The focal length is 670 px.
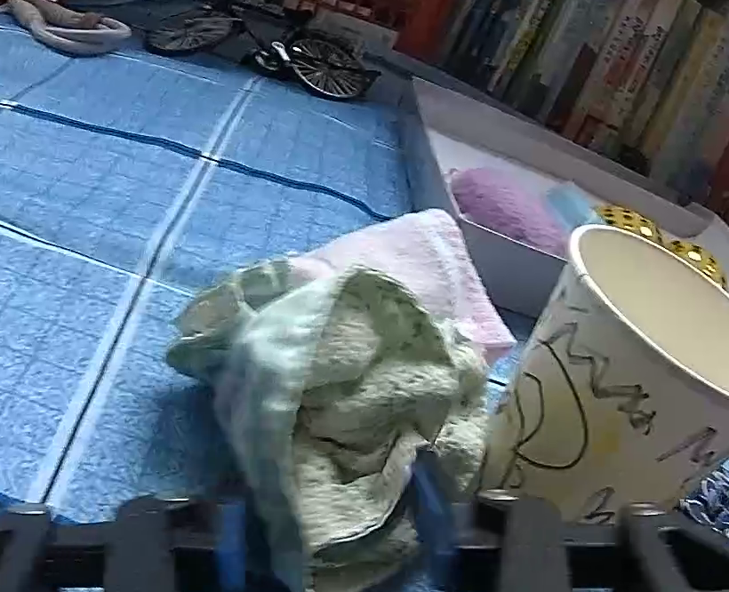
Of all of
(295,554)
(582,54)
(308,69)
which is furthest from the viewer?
(582,54)

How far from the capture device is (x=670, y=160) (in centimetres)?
66.3

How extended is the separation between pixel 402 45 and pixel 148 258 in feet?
1.26

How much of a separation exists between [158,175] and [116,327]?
0.11 meters

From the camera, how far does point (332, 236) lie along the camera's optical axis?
0.30m

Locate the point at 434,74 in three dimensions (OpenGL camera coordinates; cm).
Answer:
(6.1, 19.3, -55.5)

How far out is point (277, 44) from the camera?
46.9 cm

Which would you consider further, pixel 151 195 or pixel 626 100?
pixel 626 100

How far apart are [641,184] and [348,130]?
0.27 m

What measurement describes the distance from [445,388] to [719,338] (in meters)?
0.10

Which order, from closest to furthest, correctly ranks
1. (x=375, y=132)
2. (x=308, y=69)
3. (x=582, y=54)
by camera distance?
(x=375, y=132), (x=308, y=69), (x=582, y=54)

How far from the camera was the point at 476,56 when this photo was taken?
22.51 inches

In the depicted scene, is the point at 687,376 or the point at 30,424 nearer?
the point at 687,376

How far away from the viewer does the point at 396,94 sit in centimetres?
54.5

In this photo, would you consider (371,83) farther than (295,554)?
Yes

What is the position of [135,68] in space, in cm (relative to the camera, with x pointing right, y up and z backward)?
(-14.2, 14.3, -38.1)

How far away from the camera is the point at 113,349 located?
7.77 inches

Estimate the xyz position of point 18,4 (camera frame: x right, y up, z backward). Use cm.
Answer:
(-24.6, 21.2, -39.8)

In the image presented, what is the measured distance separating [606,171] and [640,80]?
0.17 metres

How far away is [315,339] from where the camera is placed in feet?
0.45

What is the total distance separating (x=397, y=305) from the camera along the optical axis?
0.15m

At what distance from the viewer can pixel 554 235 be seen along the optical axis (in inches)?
13.11

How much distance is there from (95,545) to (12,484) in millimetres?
78
